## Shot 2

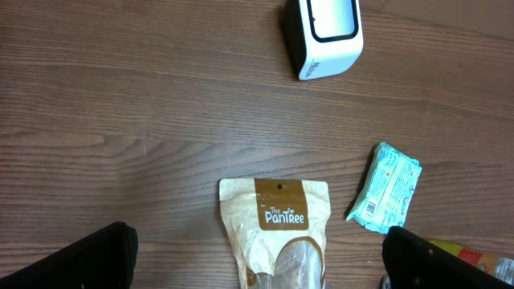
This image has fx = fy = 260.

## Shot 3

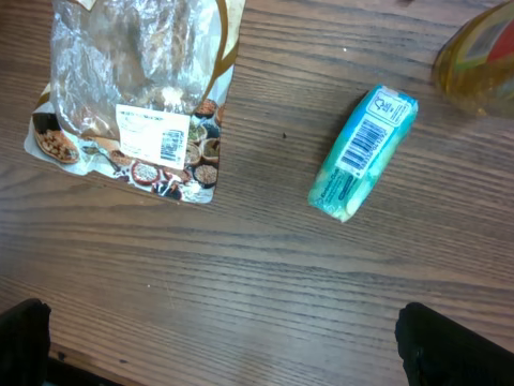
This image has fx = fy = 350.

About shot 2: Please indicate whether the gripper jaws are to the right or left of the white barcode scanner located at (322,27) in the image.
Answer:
left
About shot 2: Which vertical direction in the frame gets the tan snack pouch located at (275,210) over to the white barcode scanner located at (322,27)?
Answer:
up
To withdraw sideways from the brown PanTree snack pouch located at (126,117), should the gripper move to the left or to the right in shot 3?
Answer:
right
